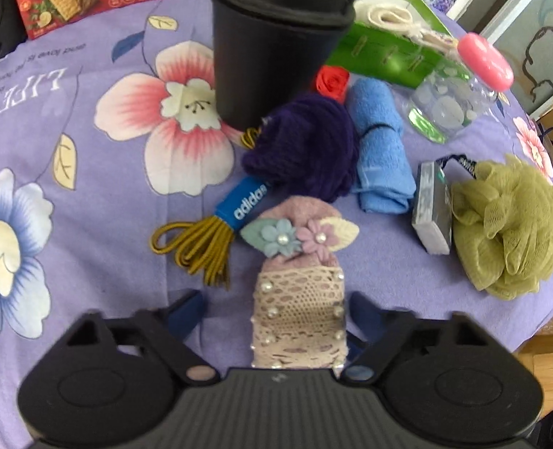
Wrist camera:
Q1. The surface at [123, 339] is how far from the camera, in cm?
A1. The camera is 7 cm from the surface at [123, 339].

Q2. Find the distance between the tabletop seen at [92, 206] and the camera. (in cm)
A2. Approximately 15 cm.

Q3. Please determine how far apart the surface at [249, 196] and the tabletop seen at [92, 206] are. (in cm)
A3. I'd say 11 cm.

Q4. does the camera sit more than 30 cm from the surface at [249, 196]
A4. No

